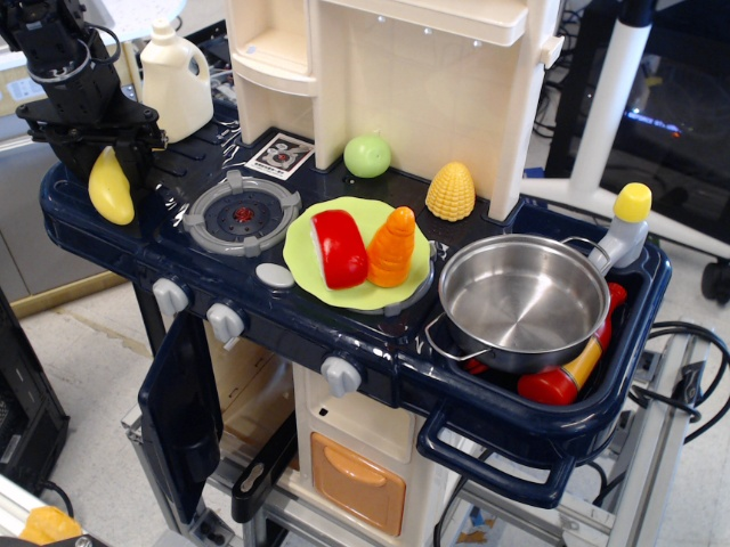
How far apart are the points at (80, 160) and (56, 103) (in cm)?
6.3
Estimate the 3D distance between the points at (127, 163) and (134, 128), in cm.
2.7
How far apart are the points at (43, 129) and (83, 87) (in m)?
0.071
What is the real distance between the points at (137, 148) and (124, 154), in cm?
1.0
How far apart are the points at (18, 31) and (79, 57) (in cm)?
3.9
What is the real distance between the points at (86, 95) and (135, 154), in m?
0.053
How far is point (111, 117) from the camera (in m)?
0.476
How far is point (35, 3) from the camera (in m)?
0.421
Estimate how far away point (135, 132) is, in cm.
48.6
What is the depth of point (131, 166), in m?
0.500
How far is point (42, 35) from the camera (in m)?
0.415
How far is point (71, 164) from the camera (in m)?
0.509
